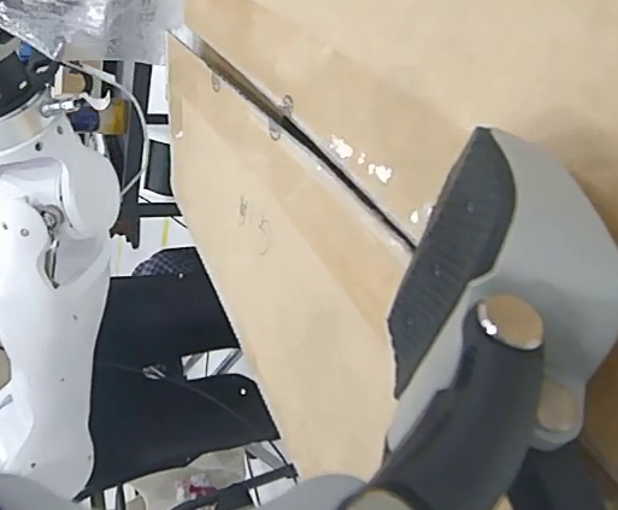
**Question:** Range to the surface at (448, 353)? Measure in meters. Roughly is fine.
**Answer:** 0.08 meters

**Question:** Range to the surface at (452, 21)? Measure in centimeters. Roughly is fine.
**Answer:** 13 centimeters

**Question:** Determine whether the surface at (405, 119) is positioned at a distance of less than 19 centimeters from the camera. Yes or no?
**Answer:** Yes

